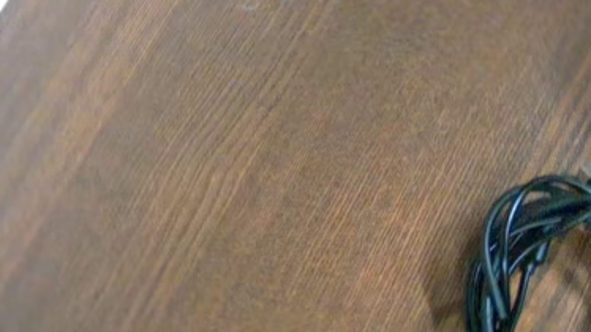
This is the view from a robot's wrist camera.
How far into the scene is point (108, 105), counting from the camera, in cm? 33.7 cm
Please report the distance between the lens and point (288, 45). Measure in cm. 30.1 cm
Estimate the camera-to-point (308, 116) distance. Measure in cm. 27.8 cm
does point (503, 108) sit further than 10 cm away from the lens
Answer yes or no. Yes
